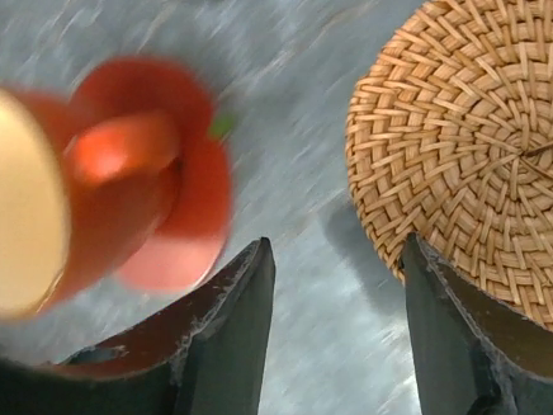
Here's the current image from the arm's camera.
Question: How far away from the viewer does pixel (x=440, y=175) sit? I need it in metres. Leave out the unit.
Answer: 0.140

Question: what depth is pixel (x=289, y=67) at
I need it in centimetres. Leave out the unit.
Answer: 16.5

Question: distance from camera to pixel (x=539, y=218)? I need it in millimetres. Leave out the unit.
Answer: 129

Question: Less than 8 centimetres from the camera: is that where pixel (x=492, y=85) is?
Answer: No.

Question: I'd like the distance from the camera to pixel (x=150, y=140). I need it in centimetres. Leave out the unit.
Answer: 14.2

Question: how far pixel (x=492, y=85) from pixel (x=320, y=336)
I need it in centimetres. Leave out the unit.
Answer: 9.3

